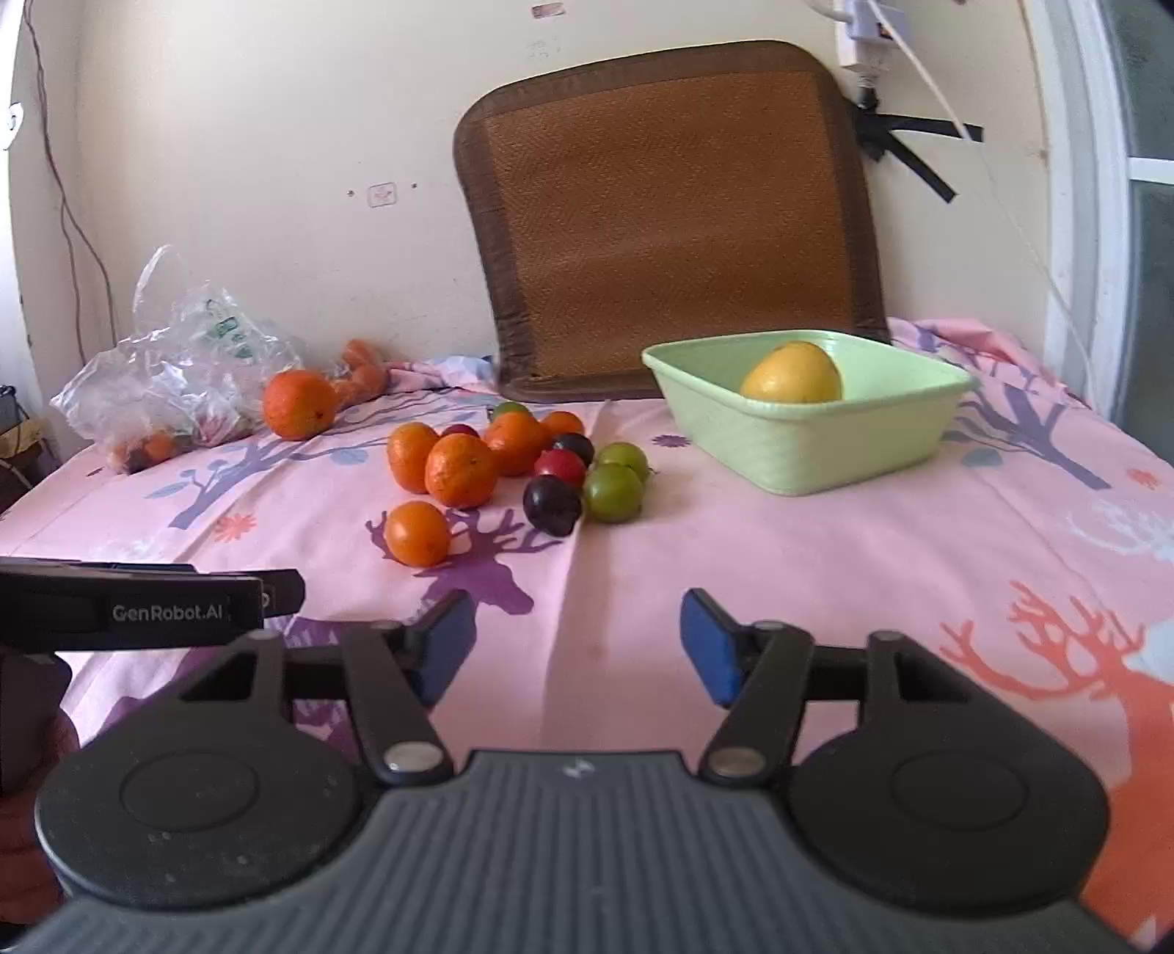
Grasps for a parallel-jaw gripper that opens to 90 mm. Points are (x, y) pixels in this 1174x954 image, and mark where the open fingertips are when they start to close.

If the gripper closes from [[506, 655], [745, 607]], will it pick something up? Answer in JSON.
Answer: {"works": false, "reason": "slips"}

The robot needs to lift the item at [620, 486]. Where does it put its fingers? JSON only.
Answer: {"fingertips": [[510, 521], [658, 503]]}

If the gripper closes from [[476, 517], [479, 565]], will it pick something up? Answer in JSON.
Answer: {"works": false, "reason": "misses"}

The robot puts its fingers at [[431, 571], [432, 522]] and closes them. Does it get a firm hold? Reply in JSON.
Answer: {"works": true}

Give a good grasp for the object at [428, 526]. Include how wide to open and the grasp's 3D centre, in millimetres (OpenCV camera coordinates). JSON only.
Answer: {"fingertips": [[377, 554], [464, 536]], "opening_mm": 42, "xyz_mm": [-70, 35, 246]}

